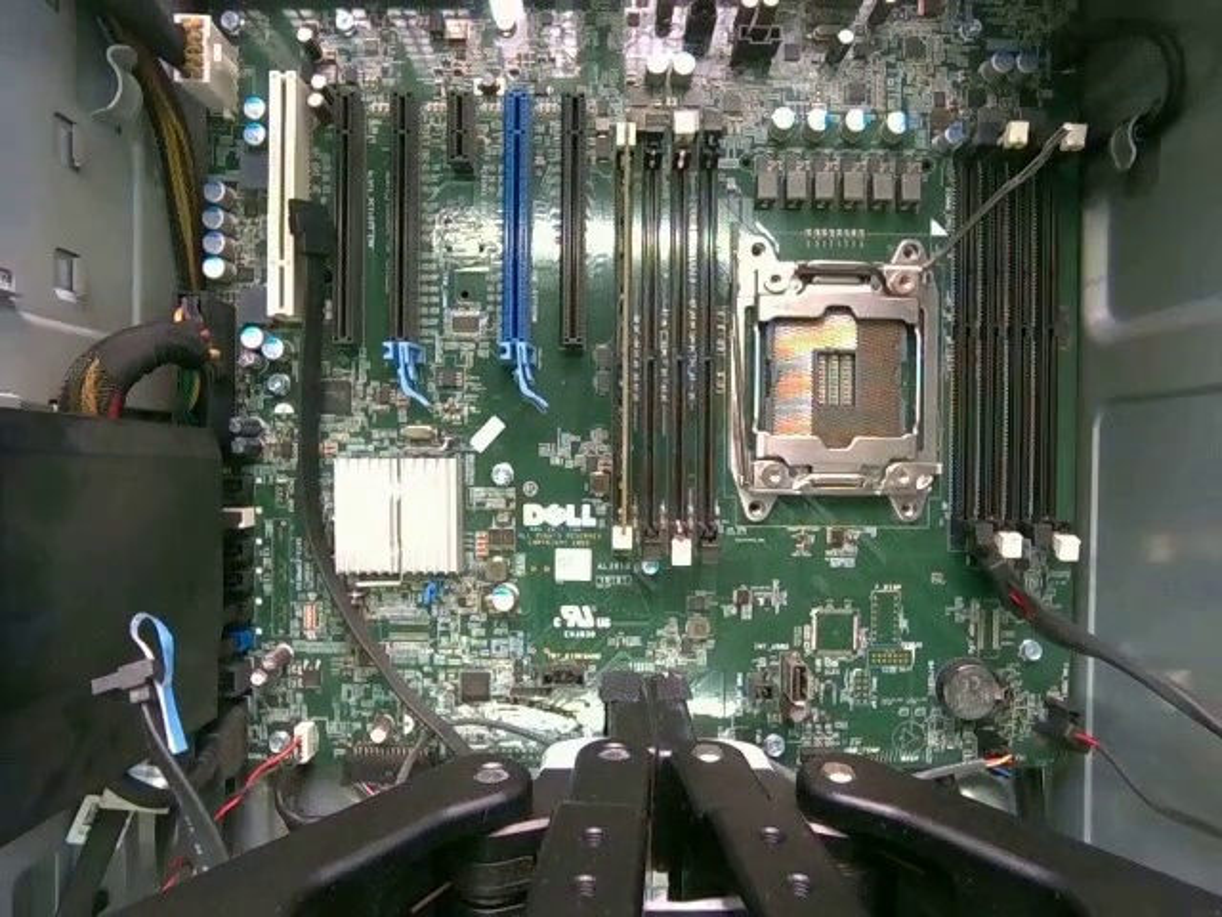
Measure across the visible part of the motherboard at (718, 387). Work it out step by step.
True span ≈ 31.0 cm
Opposite edges: (239, 394), (1073, 382)
Apparent span = √((1073 - 239)² + (394 - 382)²) = 834 px
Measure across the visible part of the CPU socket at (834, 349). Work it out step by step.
True span ≈ 8.5 cm
Opposite edges: (833, 494), (836, 261)
Apparent span = √((836 - 833)² + (494 - 261)²) = 233 px
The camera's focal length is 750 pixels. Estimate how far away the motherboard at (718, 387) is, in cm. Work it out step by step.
Depth = focal length · true span / apparent span = 750 · 31.0 / 834 = 27.9 cm
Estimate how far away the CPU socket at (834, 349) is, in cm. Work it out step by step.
Depth = focal length · true span / apparent span = 750 · 8.5 / 233 = 27.4 cm
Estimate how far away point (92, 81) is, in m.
0.227
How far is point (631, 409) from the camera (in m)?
0.275
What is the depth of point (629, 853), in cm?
8.0
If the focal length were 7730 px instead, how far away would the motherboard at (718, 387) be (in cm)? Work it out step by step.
Depth = focal length · true span / apparent span = 7730 · 31.0 / 834 = 287.3 cm
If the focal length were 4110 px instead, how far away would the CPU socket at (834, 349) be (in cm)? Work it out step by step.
Depth = focal length · true span / apparent span = 4110 · 8.5 / 233 = 149.9 cm
